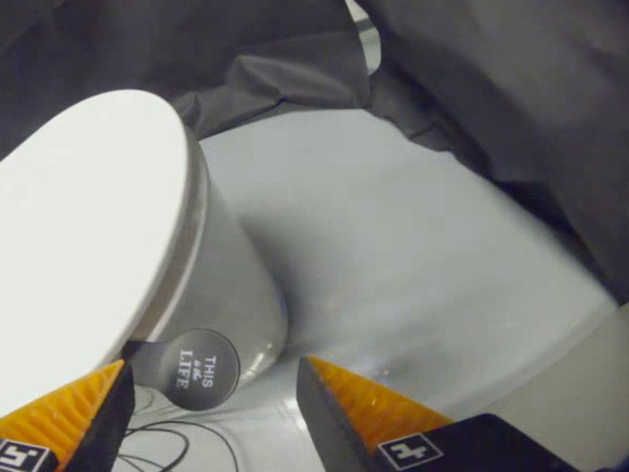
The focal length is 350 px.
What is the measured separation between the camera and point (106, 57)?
622 mm

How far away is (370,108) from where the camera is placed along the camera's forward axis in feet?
2.41

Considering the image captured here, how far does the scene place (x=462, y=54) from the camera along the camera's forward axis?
0.40 m

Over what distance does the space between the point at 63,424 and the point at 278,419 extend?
43.1 cm

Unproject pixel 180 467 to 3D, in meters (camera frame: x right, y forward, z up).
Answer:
(-0.175, 0.407, -0.429)

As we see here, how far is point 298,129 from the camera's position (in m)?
0.74

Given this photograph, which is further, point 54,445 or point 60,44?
point 60,44

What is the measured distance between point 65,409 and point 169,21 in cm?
86.7

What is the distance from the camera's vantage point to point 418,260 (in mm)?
538

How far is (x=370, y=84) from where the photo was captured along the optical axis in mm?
726

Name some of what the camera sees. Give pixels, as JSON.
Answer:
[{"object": "bowl", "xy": [241, 273]}, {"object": "round dark tab handle", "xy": [193, 368]}]

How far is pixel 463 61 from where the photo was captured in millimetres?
408

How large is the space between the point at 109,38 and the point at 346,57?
0.56 meters

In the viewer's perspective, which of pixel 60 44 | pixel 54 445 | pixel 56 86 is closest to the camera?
pixel 54 445

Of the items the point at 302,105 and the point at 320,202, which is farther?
the point at 302,105

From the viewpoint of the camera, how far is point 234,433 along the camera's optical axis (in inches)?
17.17

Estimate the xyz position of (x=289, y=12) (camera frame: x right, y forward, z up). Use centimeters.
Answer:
(-1.0, 61.5, 55.6)

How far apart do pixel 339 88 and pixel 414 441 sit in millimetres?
797
